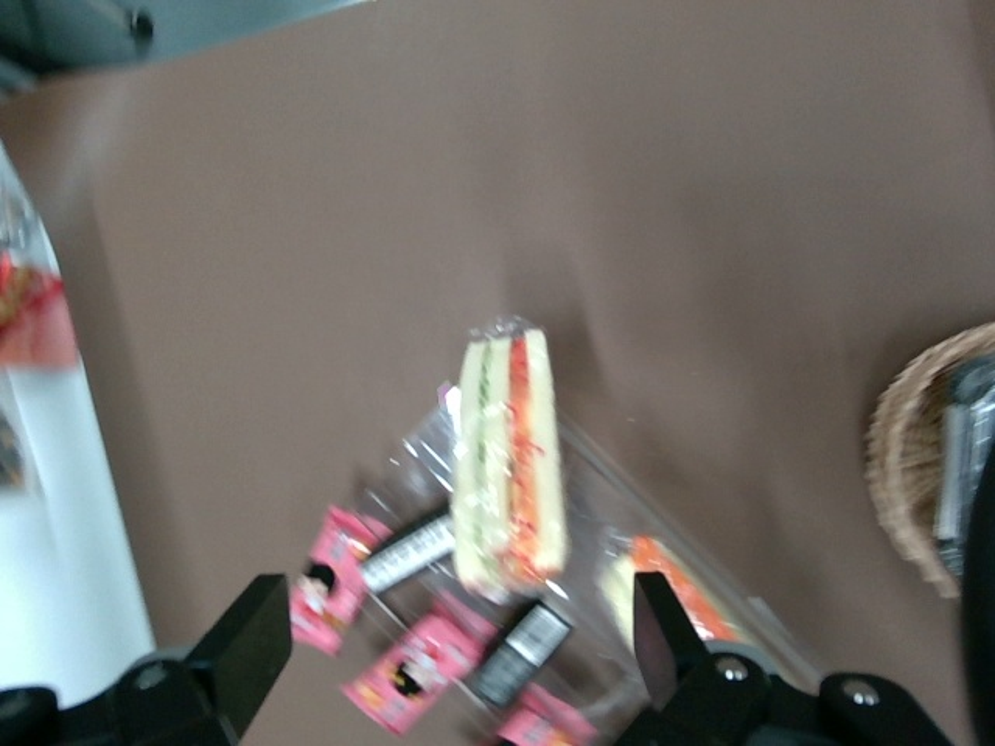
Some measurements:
Which way, and how far, should the hand shift sideways to be centered on the sandwich seen at (507, 459) in cm?
right 1.1 cm
how far do the fingers have to go forward to get to the sandwich seen at (507, 459)
a) 2.9 cm
b) 13.8 cm
c) 30.4 cm
d) 6.3 cm
b
